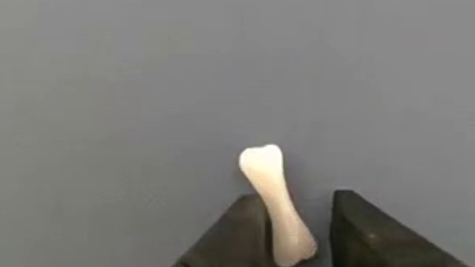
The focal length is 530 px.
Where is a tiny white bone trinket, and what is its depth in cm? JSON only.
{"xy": [275, 207], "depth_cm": 11.2}
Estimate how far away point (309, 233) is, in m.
0.113
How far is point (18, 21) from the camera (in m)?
0.128
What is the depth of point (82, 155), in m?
0.121
